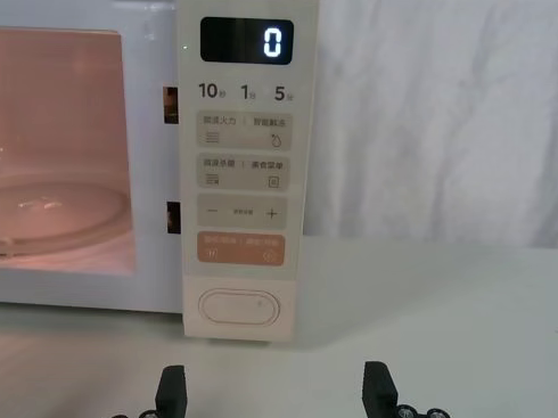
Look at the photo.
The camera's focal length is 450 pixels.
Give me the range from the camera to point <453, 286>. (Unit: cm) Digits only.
45.7
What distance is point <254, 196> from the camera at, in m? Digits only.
0.289
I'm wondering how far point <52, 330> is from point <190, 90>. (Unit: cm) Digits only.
21.9
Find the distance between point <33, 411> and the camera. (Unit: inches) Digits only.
10.4
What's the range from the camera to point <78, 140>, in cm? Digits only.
51.0
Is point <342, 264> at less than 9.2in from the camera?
no
